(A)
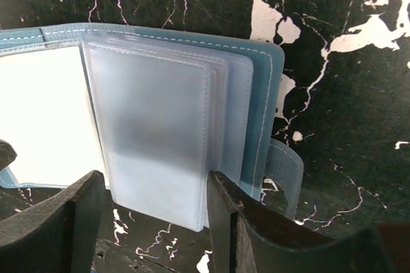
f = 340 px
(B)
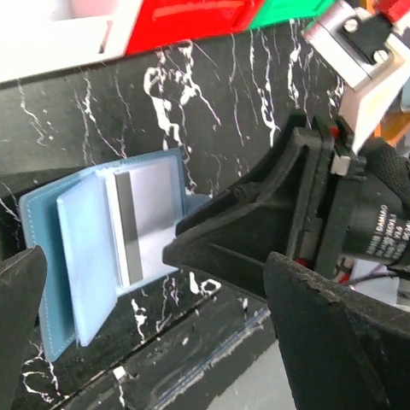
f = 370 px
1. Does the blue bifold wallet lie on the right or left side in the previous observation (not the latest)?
left
